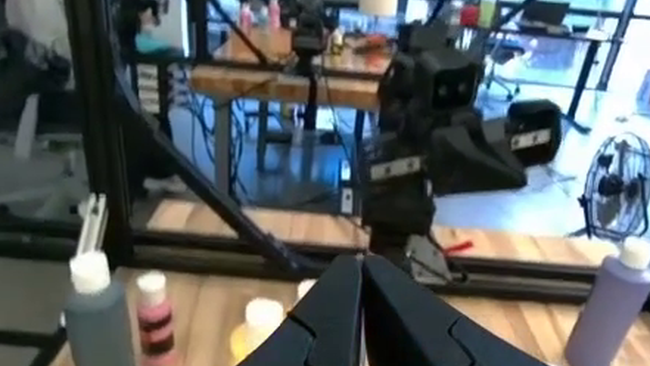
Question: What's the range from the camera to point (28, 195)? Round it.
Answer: 2.17 metres.

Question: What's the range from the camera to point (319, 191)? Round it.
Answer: 2.54 metres.

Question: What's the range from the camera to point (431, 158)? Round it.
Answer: 0.39 metres.

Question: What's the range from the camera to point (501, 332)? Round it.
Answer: 0.58 metres.

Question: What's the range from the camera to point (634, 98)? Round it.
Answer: 4.56 metres.

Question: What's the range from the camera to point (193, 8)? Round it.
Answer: 1.60 metres.

